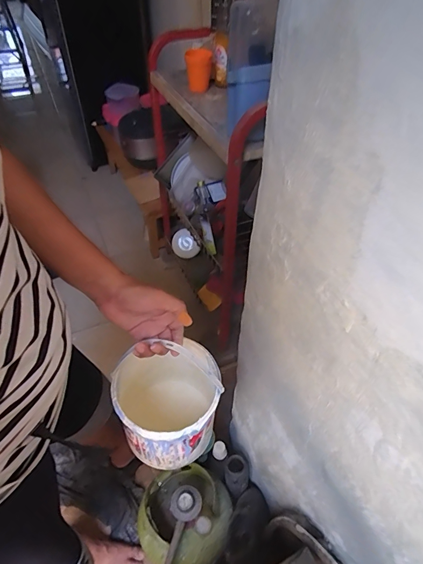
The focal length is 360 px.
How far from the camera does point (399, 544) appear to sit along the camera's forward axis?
0.45 metres

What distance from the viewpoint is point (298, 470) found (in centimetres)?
68.9

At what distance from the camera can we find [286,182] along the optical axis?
451mm

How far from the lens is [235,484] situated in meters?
1.00

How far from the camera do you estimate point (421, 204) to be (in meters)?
0.28

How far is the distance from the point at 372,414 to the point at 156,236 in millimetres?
1586

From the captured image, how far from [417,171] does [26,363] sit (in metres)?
0.39

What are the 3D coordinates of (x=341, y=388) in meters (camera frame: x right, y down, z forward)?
(0.167, 0.137, 0.470)

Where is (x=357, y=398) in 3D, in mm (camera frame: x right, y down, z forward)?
(176, 140, 440)

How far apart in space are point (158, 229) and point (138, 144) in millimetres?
463

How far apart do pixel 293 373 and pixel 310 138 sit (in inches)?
14.23

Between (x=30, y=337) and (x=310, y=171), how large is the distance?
0.34 metres

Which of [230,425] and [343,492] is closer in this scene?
[343,492]

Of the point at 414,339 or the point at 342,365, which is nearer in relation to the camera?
the point at 414,339

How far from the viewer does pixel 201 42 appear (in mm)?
1267

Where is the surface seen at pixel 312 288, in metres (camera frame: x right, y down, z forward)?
(0.128, 0.008, 0.461)

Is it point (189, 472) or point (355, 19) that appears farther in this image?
point (189, 472)

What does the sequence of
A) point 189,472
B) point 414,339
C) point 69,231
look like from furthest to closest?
point 189,472 > point 69,231 > point 414,339

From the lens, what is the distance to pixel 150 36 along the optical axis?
7.808ft

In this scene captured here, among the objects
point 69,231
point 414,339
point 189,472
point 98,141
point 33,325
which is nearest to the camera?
point 414,339

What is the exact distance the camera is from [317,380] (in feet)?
1.71

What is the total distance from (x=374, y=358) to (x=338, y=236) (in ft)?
0.44

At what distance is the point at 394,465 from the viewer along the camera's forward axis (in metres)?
0.41
